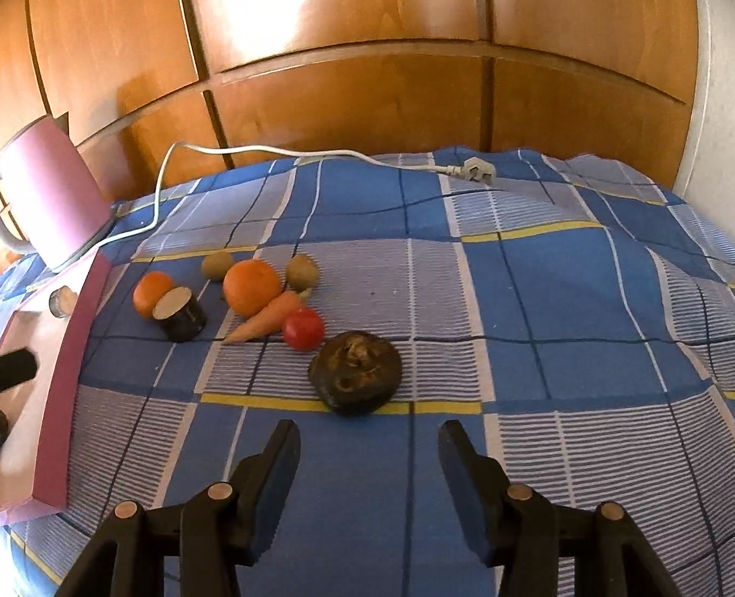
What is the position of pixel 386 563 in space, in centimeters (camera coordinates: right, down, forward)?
(0.8, 10.8, 10.5)

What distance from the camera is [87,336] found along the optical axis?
22.2 cm

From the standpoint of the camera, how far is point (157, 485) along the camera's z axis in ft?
0.435

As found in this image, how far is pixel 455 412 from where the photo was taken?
158 mm

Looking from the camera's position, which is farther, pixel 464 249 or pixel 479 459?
pixel 464 249

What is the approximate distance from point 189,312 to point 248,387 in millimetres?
74

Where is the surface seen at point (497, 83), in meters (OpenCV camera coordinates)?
(0.171, -0.296, 0.355)

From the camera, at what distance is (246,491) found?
0.066 meters

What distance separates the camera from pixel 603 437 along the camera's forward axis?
0.436 ft

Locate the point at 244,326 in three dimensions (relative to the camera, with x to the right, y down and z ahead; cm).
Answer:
(-8.0, 1.7, 20.6)

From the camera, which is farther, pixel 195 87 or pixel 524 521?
pixel 195 87

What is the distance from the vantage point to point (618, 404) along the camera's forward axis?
0.476ft

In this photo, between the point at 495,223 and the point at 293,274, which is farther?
the point at 495,223

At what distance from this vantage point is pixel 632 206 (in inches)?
12.05

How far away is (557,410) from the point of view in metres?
0.150

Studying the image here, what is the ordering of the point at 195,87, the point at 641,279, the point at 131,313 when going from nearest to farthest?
the point at 641,279, the point at 131,313, the point at 195,87

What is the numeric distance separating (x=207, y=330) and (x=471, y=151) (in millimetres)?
403

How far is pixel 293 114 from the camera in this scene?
41.1cm

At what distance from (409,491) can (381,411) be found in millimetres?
45

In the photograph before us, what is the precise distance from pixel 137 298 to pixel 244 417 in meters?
0.142

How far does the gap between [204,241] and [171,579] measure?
299 millimetres

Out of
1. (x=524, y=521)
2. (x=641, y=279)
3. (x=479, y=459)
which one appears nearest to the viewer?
(x=524, y=521)

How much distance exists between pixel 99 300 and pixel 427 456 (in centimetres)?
33.6
